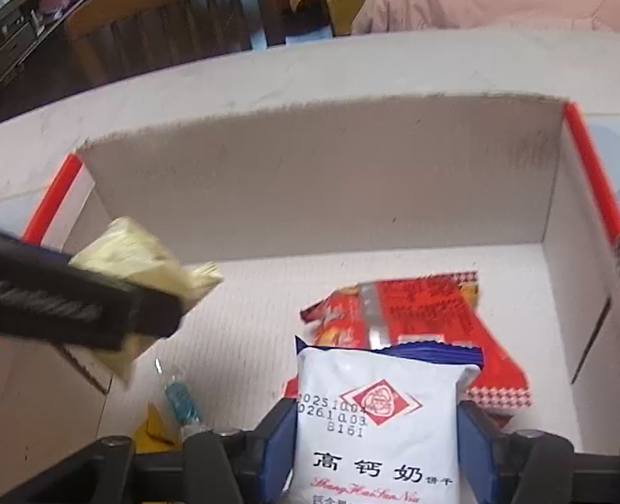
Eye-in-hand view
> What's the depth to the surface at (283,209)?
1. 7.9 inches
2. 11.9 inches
2. 11.9 inches
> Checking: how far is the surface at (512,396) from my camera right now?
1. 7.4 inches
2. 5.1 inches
1. 7.4 inches
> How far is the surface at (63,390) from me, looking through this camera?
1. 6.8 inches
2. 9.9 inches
2. 9.9 inches
